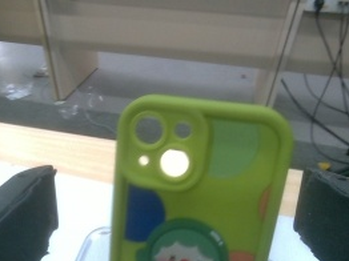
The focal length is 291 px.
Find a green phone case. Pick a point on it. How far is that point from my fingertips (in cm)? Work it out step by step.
Where the fingertips would meet: pixel (172, 177), depth ≈ 11.2 cm
Green phone case: pixel (200, 213), depth ≈ 13.6 cm
Ahead = object depth - fingertip depth = 13.6 - 11.2 = 2.4 cm
Right of the fingertips ≈ 1.5 cm
Down from the fingertips ≈ 1.9 cm
Distance = √(ahead² + right² + down²) = √(2.4² + 1.5² + 1.9²) = 3.4 cm
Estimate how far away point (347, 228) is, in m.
0.075
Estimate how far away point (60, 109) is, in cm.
164.4
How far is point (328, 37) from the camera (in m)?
1.199
